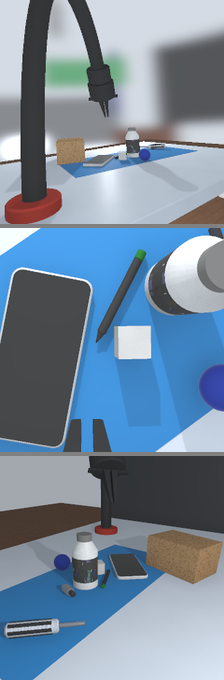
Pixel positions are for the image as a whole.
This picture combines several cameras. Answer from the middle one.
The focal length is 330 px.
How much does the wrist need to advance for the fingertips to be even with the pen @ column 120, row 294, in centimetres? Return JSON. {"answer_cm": 16.3}
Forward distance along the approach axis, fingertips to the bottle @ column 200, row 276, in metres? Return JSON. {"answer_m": 0.088}
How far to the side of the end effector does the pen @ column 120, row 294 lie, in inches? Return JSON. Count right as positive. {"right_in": 1.2}
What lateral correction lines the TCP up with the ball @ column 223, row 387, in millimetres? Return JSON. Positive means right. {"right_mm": 109}
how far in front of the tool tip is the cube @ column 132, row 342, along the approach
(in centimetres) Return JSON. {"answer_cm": 12.5}
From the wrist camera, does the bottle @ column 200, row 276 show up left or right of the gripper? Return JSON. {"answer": "right"}
